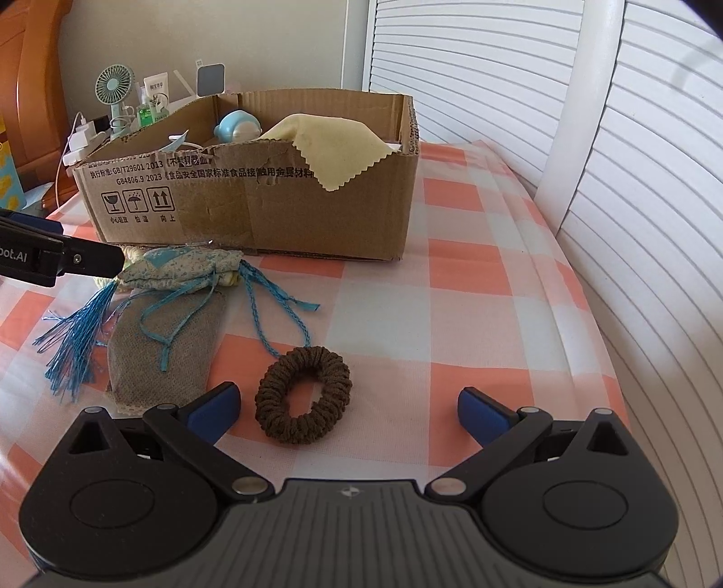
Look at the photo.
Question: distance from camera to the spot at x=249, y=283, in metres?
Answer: It's roughly 0.198 metres from the lens.

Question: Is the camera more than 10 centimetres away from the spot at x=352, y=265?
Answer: yes

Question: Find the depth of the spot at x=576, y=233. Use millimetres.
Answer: 290 millimetres or so.

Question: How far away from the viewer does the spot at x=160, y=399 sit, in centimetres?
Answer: Close to 13.1 centimetres.

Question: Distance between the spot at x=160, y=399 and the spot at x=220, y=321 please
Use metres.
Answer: About 0.060 metres apart.

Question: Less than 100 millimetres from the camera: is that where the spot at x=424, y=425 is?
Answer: no

